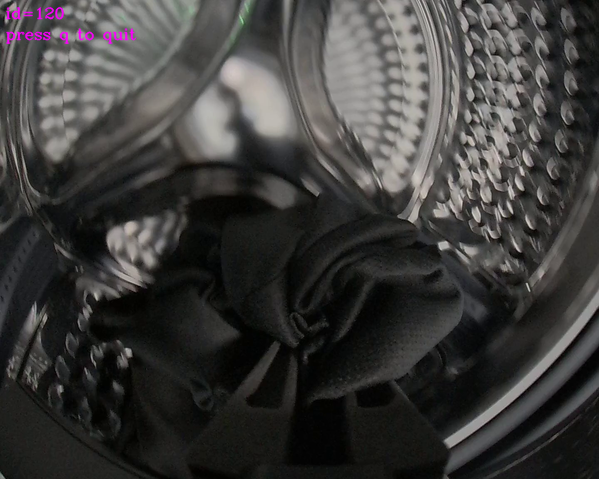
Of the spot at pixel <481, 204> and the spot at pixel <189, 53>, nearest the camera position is the spot at pixel <189, 53>.
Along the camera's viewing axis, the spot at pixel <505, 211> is sixteen centimetres out.
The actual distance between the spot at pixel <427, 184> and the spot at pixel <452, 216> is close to six centimetres.
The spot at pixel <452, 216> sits twenty-three centimetres from the camera.
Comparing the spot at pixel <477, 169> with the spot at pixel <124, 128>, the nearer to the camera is the spot at pixel <124, 128>.
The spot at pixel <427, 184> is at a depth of twenty-five centimetres.
